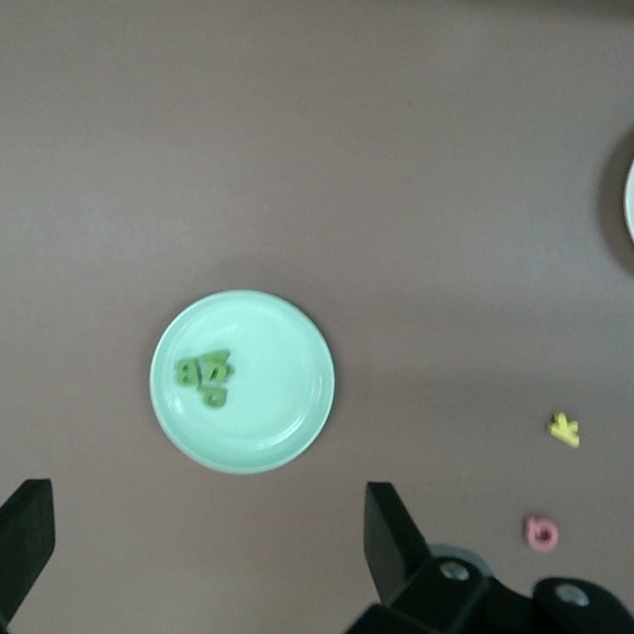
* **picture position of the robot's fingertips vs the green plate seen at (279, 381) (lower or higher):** lower
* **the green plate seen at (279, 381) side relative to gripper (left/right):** right
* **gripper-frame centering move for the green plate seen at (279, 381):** 5.1 cm to the right, then 5.3 cm down
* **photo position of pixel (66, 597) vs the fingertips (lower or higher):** lower
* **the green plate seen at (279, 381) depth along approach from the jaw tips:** 42.4 cm
